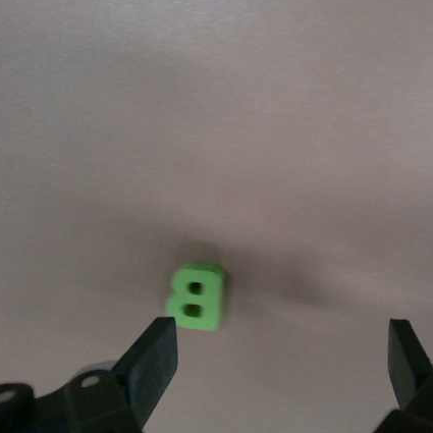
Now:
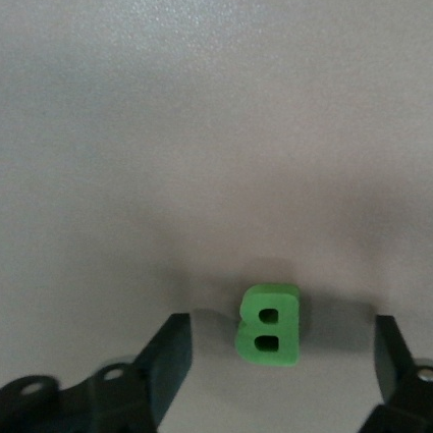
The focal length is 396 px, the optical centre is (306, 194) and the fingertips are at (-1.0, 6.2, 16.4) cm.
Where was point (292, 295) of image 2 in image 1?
[217, 274]
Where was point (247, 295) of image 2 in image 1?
[179, 270]
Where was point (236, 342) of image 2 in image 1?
[166, 307]
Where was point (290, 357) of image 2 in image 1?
[212, 323]
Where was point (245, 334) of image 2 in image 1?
[174, 301]
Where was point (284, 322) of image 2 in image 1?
[209, 294]
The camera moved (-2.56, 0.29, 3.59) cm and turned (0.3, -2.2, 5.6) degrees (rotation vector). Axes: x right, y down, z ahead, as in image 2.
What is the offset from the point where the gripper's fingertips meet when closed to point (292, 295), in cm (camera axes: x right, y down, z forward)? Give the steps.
Same point in image 1: (217, 274)
Lens distortion: small
With the camera's turn undone = (217, 274) rotated by (-0.3, 2.2, -5.6) degrees = (241, 283)
Disparity in x = 241 - 292 = -51 px
Pixels from centre = 241 - 306 = -65 px
Depth = (focal length × move right - pixels from centre × move ahead) / disparity = (396 × (-2.56) - (-65) × 3.59) / (-51) = (-1013.76 - (-233.35)) / (-51) = -780.41 / (-51) = 15.3 cm
Right of the camera = (x - centre x) × depth / focal length = (292 - 306) × 15.3 / 396 = -0.5 cm
Down from the camera = (y - centre y) × depth / focal length = (295 - 194) × 15.3 / 396 = 3.9 cm
From the fingertips = (right, down, depth) - fingertips = (-0.5, 3.9, 15.3) - (-1.0, 6.2, 16.4) = (0.5, -2.3, -1.1) cm
Would the fingertips close on that exact spot? no
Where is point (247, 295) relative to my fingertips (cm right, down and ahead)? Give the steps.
Same point in image 1: (179, 270)
Lens distortion: small
With the camera's turn undone = (179, 270) rotated by (-0.3, 2.2, -5.6) degrees = (203, 282)
Disparity in x = 203 - 247 = -44 px
Pixels from centre = 203 - 306 = -103 px
Depth = (focal length × move right - pixels from centre × move ahead) / disparity = (396 × (-2.56) - (-103) × 3.59) / (-44) = (-1013.76 - (-369.77)) / (-44) = -643.99 / (-44) = 14.6 cm
Right of the camera = (x - centre x) × depth / focal length = (247 - 306) × 14.6 / 396 = -2.2 cm
Down from the camera = (y - centre y) × depth / focal length = (295 - 194) × 14.6 / 396 = 3.7 cm
From the fingertips = (right, down, depth) - fingertips = (-2.2, 3.7, 14.6) - (-1.0, 6.2, 16.4) = (-1.2, -2.5, -1.8) cm
Would the fingertips close on that exact spot? no
